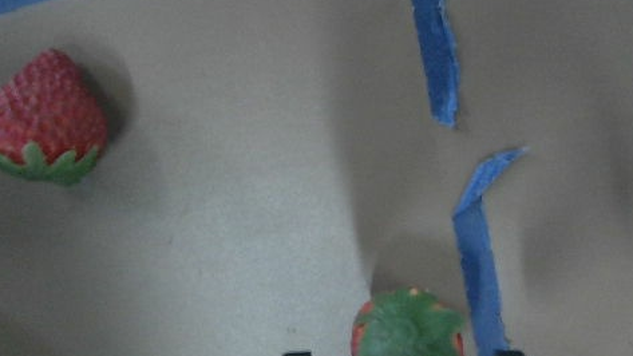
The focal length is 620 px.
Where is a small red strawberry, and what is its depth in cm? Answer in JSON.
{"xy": [42, 125], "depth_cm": 15.8}
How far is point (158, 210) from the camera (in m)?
0.19
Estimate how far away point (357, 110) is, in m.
0.17
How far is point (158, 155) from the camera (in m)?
0.18
